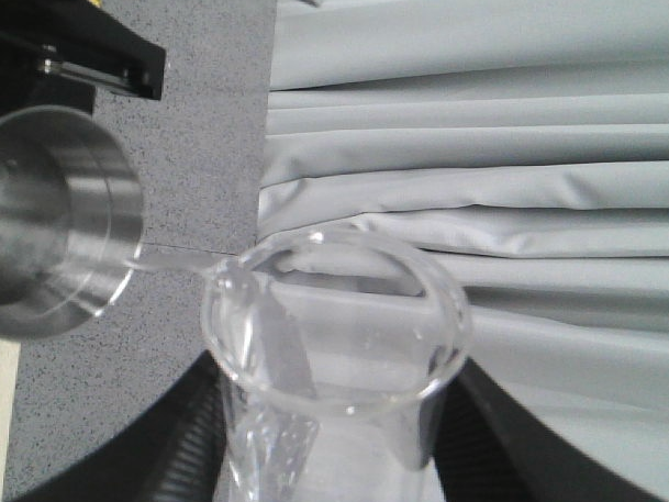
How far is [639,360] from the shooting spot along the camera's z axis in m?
0.504

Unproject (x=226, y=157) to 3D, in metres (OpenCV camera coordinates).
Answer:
(-0.112, -0.097, 0.560)

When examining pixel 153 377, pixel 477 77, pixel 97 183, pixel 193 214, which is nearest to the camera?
pixel 97 183

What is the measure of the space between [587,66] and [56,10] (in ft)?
1.833

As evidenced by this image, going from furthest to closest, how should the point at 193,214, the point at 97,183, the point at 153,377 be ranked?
the point at 193,214 → the point at 153,377 → the point at 97,183

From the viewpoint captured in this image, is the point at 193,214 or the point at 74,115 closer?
the point at 74,115

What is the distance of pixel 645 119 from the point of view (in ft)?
1.674

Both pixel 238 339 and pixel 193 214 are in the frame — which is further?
pixel 193 214

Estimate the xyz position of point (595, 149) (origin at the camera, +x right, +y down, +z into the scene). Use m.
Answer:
(0.253, -0.098, 0.522)

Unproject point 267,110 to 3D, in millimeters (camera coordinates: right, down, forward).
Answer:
(-80, -168, 641)

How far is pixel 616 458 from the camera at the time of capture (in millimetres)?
547

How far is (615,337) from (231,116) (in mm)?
437

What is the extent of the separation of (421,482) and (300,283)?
0.057 meters

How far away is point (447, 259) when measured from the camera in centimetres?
55.1

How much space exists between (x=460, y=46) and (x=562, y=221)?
0.214 meters

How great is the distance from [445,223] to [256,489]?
18.01 inches

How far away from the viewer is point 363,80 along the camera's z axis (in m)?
0.624

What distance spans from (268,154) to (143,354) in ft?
0.926

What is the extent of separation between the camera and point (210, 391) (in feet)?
0.317

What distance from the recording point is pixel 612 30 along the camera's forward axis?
0.530m

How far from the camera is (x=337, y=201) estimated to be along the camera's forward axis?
59.5 centimetres

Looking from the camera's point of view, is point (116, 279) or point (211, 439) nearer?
point (211, 439)

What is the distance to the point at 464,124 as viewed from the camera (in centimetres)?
56.0
